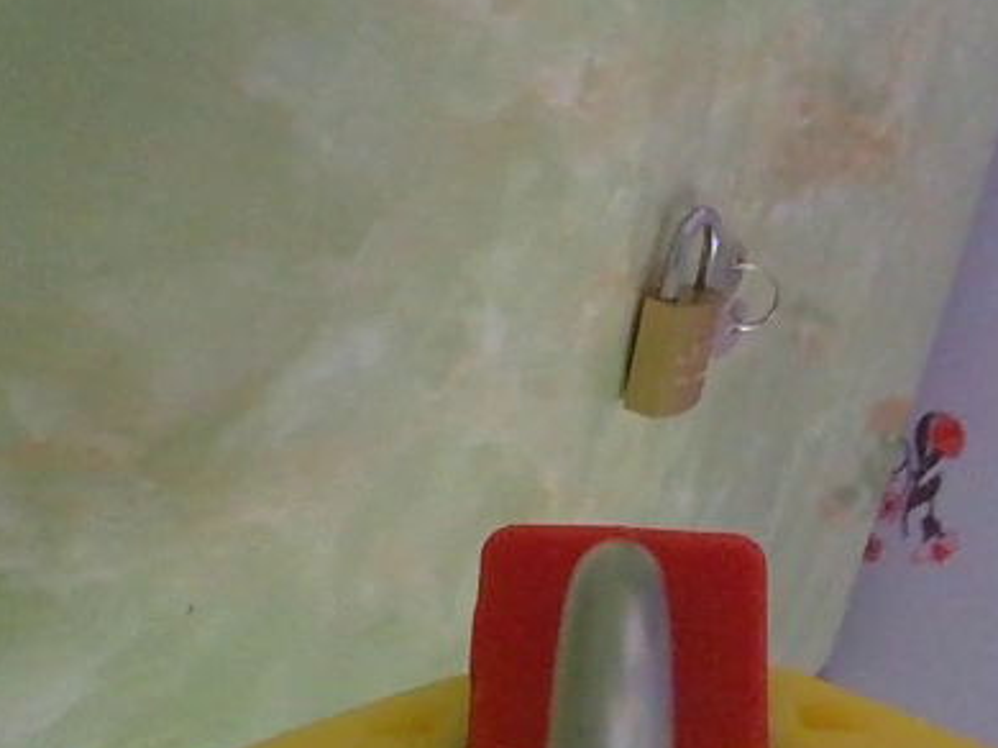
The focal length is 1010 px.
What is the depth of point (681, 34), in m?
0.183
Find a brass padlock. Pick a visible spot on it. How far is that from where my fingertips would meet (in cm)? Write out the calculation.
Where the fingertips would meet: at (610, 662), depth ~ 9.5 cm
Brass padlock: at (681, 311), depth ~ 20.0 cm
Forward = object depth - fingertip depth = 20.0 - 9.5 = 10.5 cm
Right of the fingertips ~ 1.5 cm
Down from the fingertips ~ -3.7 cm
Distance = sqrt(forward**2 + right**2 + down**2) = sqrt(10.5**2 + 1.5**2 + (-3.7)**2) = 11.2 cm
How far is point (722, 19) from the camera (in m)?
0.197
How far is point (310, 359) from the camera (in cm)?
12.1
